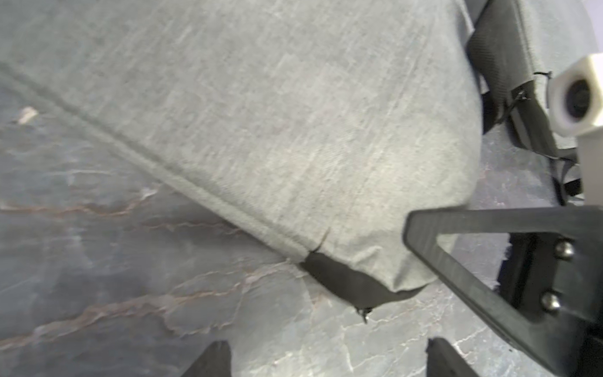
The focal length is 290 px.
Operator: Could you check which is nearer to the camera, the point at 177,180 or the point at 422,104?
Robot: point at 177,180
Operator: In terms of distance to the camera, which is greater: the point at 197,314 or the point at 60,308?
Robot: point at 197,314
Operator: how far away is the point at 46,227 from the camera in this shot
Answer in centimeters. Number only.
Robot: 10.4
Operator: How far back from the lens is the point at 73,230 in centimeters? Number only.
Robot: 10.7
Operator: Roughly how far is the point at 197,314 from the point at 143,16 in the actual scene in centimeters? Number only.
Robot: 10.6
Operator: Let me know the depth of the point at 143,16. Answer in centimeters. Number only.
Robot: 10.4
